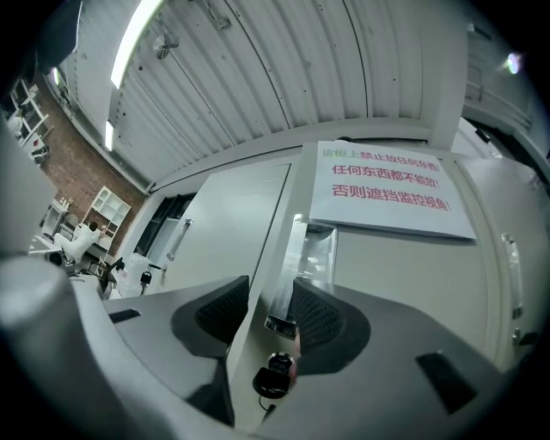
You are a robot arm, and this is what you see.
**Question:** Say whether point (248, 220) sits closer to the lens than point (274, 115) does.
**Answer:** Yes

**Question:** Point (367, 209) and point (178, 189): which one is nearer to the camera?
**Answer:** Point (367, 209)

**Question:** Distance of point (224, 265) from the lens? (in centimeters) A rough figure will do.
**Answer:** 18 centimetres

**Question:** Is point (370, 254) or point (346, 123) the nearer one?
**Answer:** Point (370, 254)

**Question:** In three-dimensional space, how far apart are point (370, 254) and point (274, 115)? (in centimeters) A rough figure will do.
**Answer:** 136 centimetres

